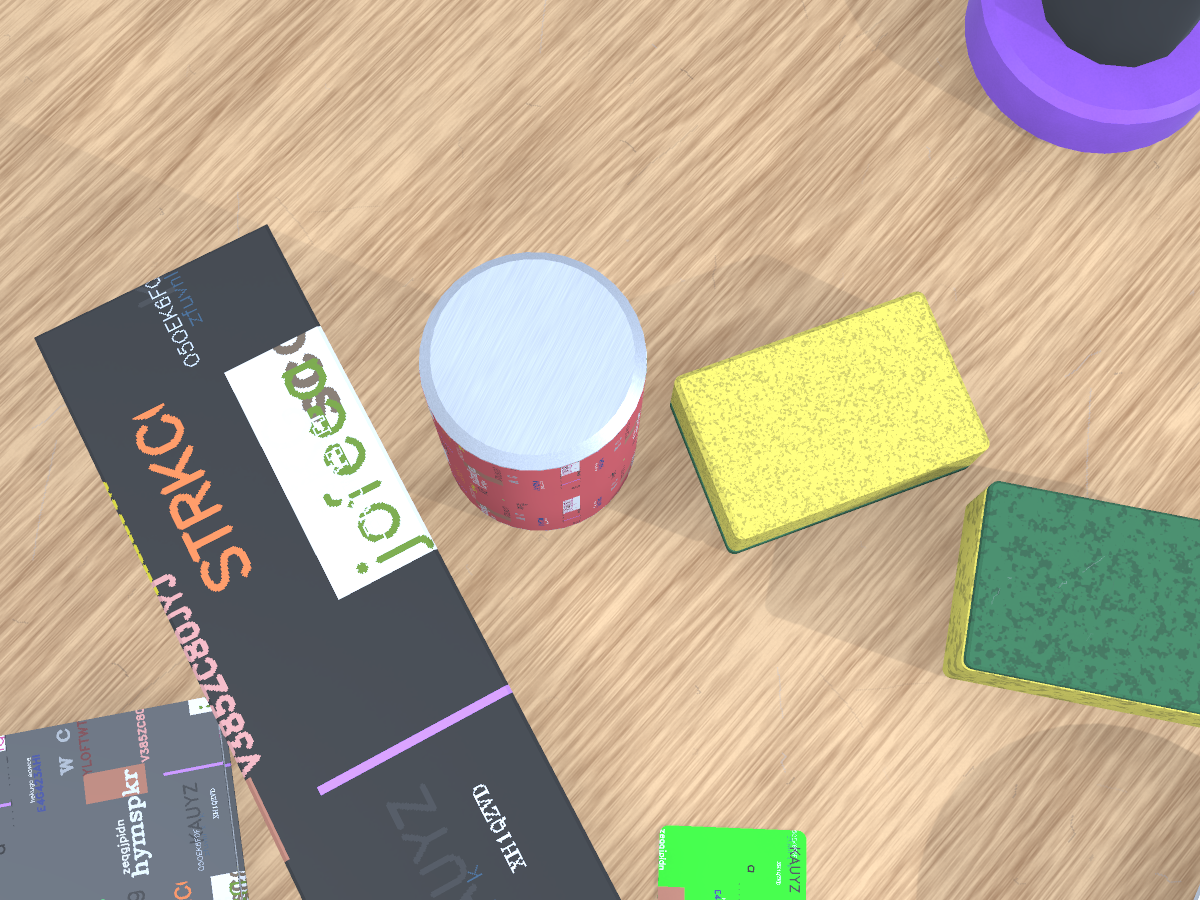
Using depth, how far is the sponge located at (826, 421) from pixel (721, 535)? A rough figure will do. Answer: 6 cm
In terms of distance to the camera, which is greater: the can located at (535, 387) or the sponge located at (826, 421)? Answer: the sponge
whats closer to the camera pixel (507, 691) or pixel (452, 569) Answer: pixel (507, 691)
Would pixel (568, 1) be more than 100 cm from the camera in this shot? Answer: no
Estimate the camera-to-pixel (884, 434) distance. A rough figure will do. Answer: 57 cm
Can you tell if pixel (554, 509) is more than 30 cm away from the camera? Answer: yes
